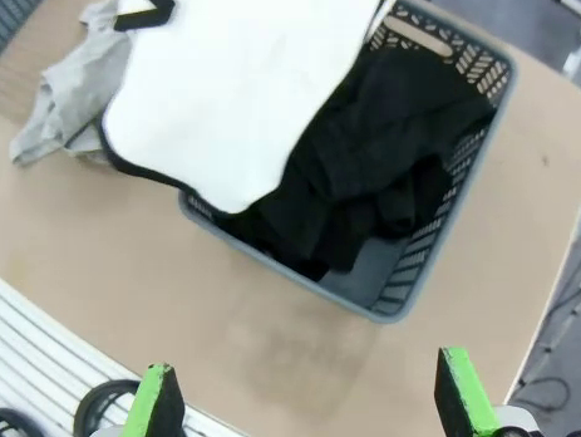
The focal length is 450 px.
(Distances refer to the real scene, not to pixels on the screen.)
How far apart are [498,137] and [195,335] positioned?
43.6 cm

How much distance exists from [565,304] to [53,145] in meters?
1.53

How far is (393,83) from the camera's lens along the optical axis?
1.215 feet

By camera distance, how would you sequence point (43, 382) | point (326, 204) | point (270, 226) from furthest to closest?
point (43, 382) > point (270, 226) > point (326, 204)

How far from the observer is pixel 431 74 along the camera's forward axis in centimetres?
38.5

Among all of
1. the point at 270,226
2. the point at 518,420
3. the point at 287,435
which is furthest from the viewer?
the point at 287,435

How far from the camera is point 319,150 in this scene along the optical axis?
0.36 metres

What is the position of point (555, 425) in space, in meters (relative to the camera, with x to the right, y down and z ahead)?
(0.896, 0.697, 1.254)

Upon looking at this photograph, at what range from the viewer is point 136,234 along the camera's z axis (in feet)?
1.68

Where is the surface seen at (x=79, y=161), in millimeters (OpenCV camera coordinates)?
(-266, -75, 532)

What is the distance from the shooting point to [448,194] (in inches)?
16.29

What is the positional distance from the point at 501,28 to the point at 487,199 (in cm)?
140.7

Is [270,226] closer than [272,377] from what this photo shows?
Yes

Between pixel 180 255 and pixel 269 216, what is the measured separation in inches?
5.76

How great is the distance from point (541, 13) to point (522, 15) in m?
0.11

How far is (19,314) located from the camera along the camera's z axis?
2.091ft

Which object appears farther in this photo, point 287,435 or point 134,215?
point 134,215

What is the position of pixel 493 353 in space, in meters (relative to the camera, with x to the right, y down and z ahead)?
(0.233, 0.154, 0.473)

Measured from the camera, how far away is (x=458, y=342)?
18.78 inches

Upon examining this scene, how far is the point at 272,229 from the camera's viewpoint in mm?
413

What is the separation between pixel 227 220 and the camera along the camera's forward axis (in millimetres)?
451

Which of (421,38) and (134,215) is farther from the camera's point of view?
(134,215)

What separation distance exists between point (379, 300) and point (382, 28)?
11.94 inches
